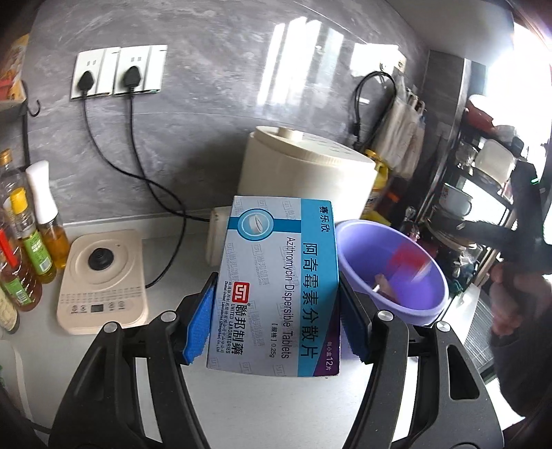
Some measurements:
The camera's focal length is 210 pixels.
<question>Tell me the distance between the camera and the medicine box.</question>
<answer>The medicine box sits about 10.3 cm away.</answer>
<question>How wide must the gripper open to fit around the medicine box?</question>
<answer>Best guess: 6.3 cm.</answer>
